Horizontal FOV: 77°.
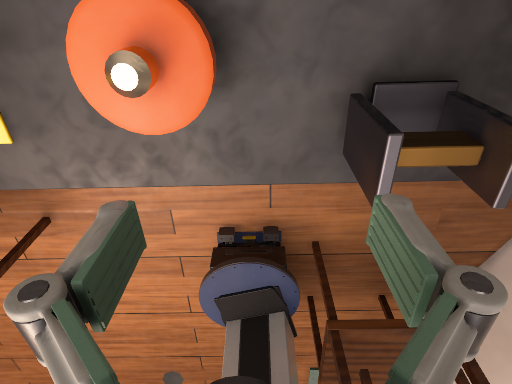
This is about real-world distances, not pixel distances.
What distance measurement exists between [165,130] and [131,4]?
81mm

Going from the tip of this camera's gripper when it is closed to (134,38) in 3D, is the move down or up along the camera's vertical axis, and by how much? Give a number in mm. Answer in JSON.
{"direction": "up", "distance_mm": 110}

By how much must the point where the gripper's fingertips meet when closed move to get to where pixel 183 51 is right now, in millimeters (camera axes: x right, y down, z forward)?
(-47, -103, 72)

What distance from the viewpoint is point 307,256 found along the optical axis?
155.9 cm

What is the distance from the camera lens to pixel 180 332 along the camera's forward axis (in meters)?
1.876

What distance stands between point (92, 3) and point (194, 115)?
3.50 inches

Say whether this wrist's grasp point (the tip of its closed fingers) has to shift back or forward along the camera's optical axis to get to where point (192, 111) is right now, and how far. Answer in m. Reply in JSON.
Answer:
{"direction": "forward", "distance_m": 0.093}

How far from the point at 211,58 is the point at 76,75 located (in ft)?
0.304

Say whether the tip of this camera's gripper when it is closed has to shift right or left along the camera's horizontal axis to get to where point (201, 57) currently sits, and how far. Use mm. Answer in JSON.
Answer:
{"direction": "left", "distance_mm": 35}

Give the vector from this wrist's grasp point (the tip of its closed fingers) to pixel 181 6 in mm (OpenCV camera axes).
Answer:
(-45, -126, 61)

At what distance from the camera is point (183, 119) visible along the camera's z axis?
232 mm

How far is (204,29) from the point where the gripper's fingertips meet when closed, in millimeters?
146

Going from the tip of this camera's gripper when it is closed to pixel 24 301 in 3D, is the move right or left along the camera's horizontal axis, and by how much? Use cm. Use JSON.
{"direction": "left", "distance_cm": 6.2}

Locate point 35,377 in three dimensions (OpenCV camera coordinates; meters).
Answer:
(-1.474, 1.240, 2.136)

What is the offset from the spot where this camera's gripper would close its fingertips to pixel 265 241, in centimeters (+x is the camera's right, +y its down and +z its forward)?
(4.5, 22.0, 135.8)

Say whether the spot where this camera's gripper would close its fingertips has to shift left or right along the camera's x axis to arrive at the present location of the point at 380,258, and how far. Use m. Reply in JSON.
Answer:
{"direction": "right", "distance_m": 0.049}

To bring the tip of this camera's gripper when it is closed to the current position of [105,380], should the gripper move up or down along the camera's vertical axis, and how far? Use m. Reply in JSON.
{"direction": "down", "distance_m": 0.030}

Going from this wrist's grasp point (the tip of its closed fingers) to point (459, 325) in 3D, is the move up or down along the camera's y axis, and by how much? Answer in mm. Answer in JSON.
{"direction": "down", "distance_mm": 23}

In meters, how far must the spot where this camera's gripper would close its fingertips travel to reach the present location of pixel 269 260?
1.187

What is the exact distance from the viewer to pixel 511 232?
147.7cm
